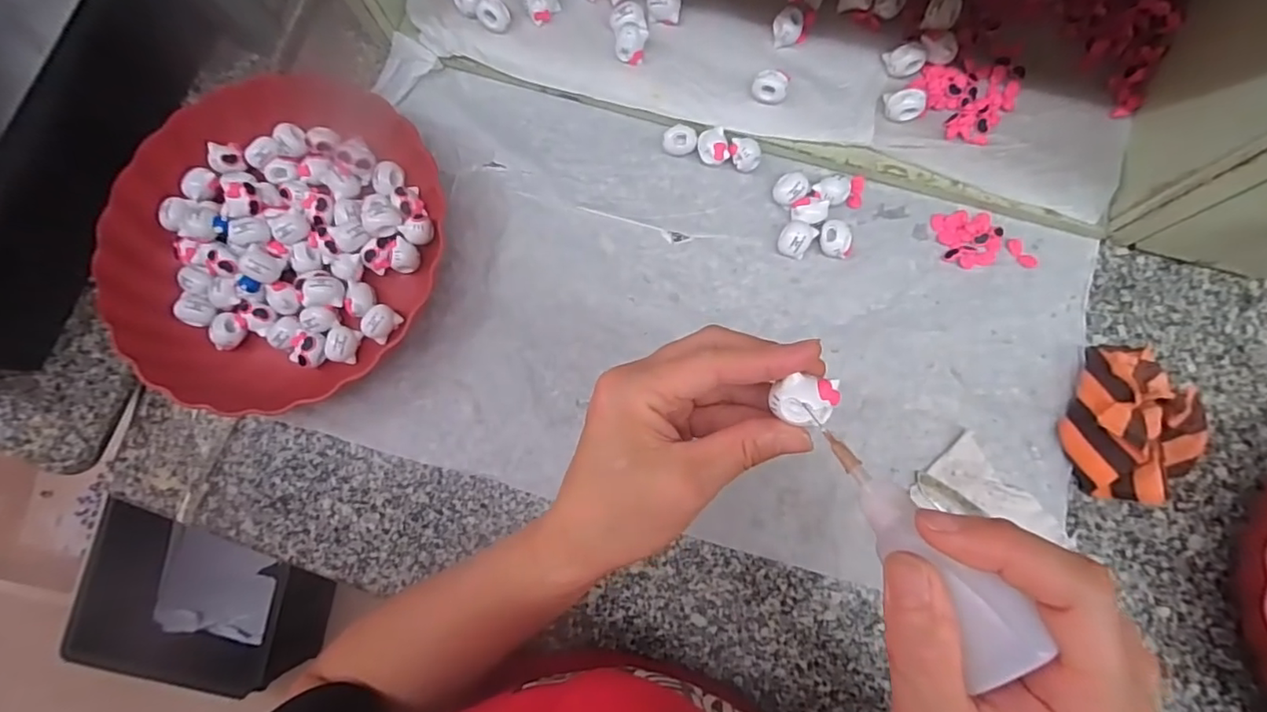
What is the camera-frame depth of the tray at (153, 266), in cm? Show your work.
Edge pixels: (95, 243), (444, 243)
Real size parallel to the image plane ~ 25.6 cm
Size in the image = 444 - 95 = 349 px
Focal length ~ 560 px
Depth = focal length * real size / size in the image = 560 * 25.6 / 349 = 41.1 cm
